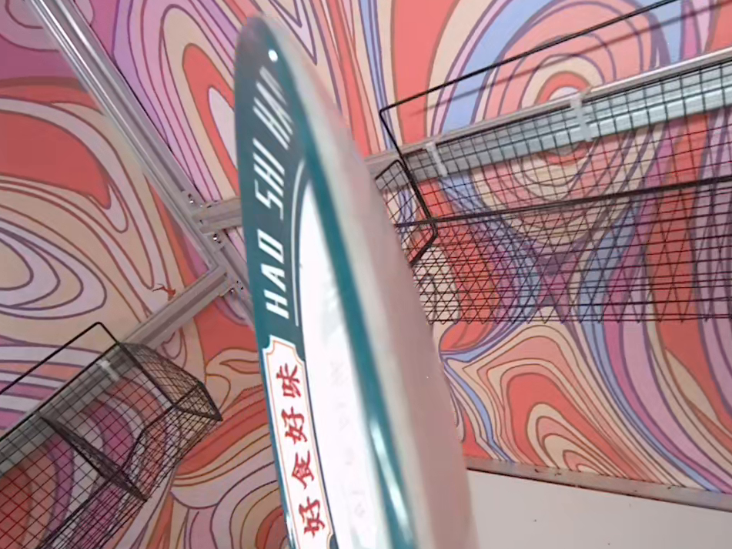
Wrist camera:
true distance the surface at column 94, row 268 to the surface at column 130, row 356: 12.1 centimeters
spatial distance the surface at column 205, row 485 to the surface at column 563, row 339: 58.8 centimeters
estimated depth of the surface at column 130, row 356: 74.6 centimeters
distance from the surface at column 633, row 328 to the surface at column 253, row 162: 48.2 centimeters
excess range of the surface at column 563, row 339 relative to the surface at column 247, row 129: 41.9 centimeters
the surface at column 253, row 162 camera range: 17.1 centimeters
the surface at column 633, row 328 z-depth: 51.7 centimeters
